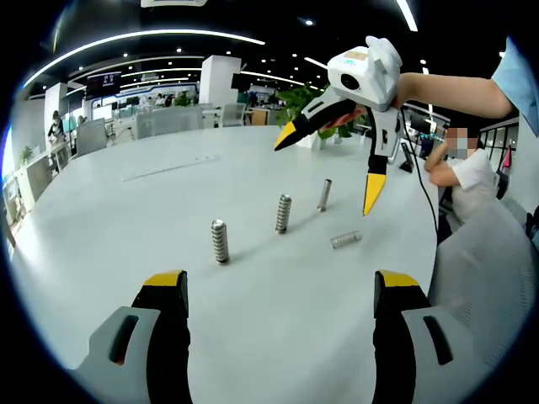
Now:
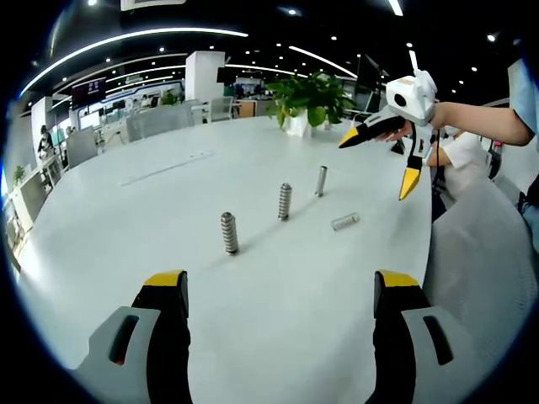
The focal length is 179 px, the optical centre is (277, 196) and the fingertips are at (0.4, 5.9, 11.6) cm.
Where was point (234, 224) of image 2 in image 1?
[225, 232]
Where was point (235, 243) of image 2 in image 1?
[225, 252]
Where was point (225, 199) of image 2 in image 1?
[224, 205]
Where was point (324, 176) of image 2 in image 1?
[328, 190]
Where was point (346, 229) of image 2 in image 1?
[346, 247]
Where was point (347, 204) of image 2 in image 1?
[349, 221]
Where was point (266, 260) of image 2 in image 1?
[257, 274]
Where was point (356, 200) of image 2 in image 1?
[359, 218]
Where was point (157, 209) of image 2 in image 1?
[155, 209]
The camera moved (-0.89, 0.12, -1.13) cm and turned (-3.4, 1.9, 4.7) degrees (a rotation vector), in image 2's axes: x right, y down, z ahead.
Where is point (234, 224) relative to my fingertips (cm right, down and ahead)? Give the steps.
Same point in image 1: (225, 232)
Lens distortion: small
Without the rotation = (225, 232) rotated by (3.4, -1.9, -4.7) degrees = (222, 226)
Parallax in x = 222 - 234 = -12 px
Pixels from centre = 222 - 277 = -55 px
Depth = (focal length · move right - pixels from centre · move ahead) / parallax = (179 · (-0.89) - (-55) · (-1.13)) / (-12) = (-159.31 - 62.15) / (-12) = -221.46 / (-12) = 18.5 cm
Right of the camera = (x - centre x) · depth / focal length = (234 - 277) · 18.5 / 179 = -4.4 cm
Down from the camera = (y - centre y) · depth / focal length = (224 - 196) · 18.5 / 179 = 2.9 cm
Offset = (right, down, depth) - fingertips = (-4.4, 2.9, 18.5) - (0.4, 5.9, 11.6) = (-4.8, -3.0, 6.9) cm
Between the fingers? no
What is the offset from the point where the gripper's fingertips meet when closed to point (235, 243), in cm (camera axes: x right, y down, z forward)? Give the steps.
Same point in image 1: (225, 252)
Lens distortion: too large to triangulate
Estimated depth ≈ 20.1 cm
Right of the camera ≈ -4.9 cm
Down from the camera ≈ 5.5 cm
Offset = (right, down, depth) - fingertips = (-4.9, 5.5, 20.1) - (0.4, 5.9, 11.6) = (-5.3, -0.4, 8.5) cm
Between the fingers? no
